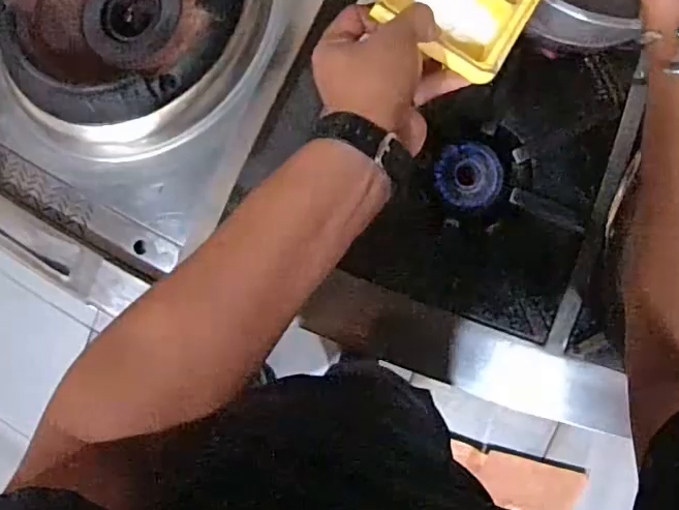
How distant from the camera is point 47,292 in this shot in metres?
1.479

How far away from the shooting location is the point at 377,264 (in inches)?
28.00

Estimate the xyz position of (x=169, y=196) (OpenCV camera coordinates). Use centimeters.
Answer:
(-22.5, -7.2, 82.2)

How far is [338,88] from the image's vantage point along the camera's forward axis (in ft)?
1.276

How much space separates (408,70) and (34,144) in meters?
0.662

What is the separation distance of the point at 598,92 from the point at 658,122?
303 mm

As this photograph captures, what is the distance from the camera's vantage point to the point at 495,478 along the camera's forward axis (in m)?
1.433

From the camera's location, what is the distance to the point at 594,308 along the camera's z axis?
2.276 feet

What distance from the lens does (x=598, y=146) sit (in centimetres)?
70.4

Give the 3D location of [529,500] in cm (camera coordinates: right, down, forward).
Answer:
(42.7, 59.6, 138.4)

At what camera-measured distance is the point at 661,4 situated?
0.392 metres

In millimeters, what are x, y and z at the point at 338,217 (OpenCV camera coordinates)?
(0, -22, 376)

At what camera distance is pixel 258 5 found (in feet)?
2.643

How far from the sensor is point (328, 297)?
28.07 inches

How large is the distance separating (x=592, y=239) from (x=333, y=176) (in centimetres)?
45.3
